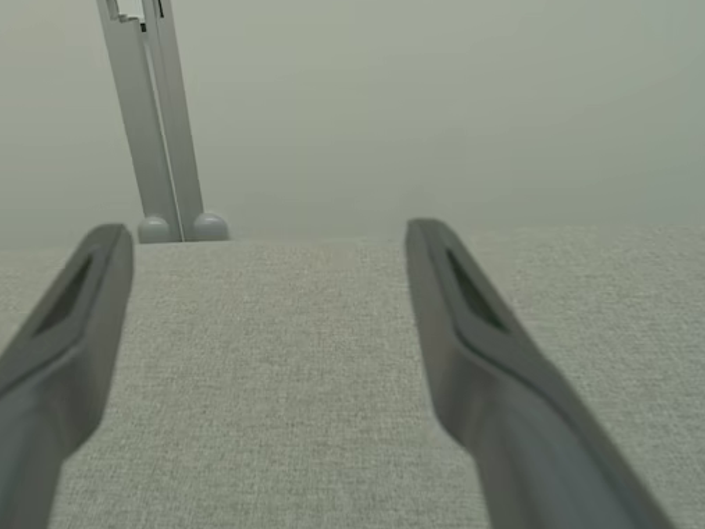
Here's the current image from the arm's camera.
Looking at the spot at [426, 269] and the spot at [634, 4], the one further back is the spot at [634, 4].
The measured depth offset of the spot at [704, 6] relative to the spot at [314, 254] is 20.6cm.
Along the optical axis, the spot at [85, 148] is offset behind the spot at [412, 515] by 46.7cm.
